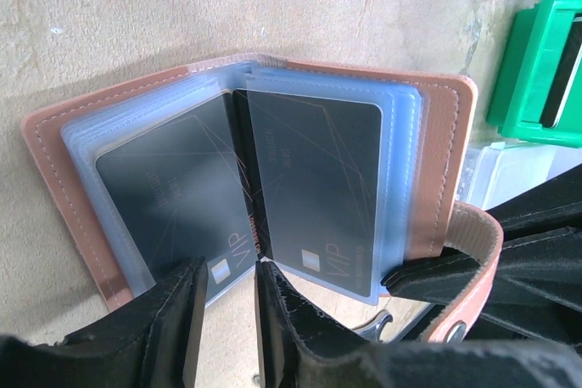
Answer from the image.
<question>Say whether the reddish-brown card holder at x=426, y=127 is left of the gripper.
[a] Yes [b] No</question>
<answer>[b]</answer>
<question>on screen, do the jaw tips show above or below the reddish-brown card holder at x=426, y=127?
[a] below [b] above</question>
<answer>[a]</answer>
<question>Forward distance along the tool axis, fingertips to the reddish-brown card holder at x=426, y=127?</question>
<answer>11 mm</answer>
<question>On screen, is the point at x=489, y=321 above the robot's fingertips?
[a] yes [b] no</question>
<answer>[b]</answer>
